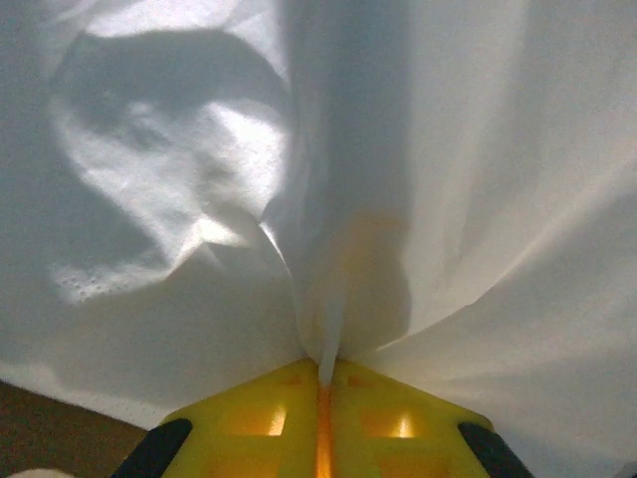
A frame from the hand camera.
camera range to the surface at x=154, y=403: 10 cm
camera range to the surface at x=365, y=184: 8 cm
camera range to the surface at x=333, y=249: 9 cm
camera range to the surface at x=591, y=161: 7 cm
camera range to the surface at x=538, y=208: 8 cm
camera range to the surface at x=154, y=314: 9 cm
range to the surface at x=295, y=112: 8 cm
